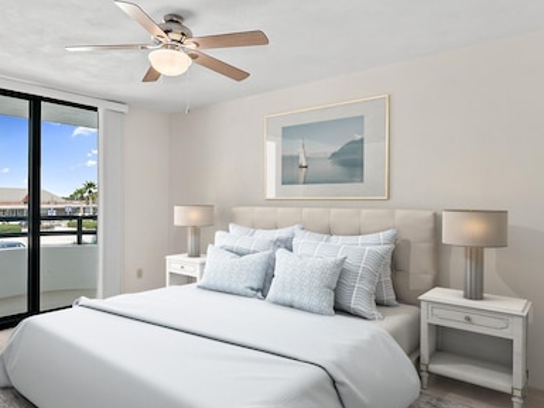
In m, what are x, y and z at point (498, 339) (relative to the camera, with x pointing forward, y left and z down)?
(3.06, -1.51, 0.93)

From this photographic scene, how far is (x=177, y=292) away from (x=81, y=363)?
121cm

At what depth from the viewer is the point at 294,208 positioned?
13.1 ft

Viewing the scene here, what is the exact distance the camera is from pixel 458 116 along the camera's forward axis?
10.7 ft

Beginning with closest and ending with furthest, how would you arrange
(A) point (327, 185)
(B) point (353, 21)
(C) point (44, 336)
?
1. (C) point (44, 336)
2. (B) point (353, 21)
3. (A) point (327, 185)

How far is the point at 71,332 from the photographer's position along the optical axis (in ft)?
7.10

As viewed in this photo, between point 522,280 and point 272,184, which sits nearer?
point 522,280

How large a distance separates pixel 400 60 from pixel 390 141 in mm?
638

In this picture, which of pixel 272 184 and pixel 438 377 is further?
pixel 272 184

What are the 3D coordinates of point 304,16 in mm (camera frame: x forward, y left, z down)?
(2594, -183, -1146)

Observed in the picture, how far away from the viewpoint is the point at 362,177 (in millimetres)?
3717

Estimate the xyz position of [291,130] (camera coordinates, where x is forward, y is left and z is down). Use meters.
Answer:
(4.09, -0.17, -0.71)

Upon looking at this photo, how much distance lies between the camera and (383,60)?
343 centimetres

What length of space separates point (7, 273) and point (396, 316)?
4293 mm

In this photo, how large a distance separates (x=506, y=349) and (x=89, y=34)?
3539 mm

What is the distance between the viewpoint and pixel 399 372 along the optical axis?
233 centimetres

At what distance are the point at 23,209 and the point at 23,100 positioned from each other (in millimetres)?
1174

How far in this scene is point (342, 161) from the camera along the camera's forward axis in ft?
12.5

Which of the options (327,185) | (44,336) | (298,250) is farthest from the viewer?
(327,185)

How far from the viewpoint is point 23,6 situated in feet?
7.31

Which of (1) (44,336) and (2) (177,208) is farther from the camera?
(2) (177,208)

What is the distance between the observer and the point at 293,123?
4080 millimetres

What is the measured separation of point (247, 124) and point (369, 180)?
145 cm
